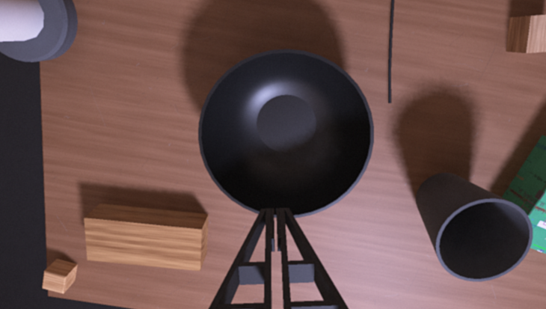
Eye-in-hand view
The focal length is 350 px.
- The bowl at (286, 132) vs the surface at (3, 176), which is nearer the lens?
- the bowl at (286, 132)
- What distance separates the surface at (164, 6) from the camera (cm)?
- 35.3 cm
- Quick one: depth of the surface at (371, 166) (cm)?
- 39.7 cm
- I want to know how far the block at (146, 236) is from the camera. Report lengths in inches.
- 15.7 in
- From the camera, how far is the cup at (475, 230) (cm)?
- 37.7 cm
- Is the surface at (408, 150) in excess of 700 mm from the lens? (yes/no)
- no
